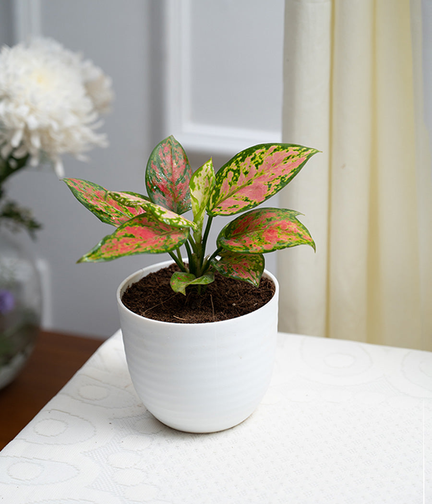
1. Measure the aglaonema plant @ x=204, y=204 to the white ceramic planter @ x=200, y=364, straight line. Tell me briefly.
Roughly 0.124 meters in a straight line.
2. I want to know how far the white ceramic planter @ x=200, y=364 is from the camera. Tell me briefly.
Around 0.618 meters.
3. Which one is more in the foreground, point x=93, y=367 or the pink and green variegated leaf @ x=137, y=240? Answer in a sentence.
The pink and green variegated leaf @ x=137, y=240 is closest.
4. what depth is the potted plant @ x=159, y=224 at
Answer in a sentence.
It's about 0.598 meters away.
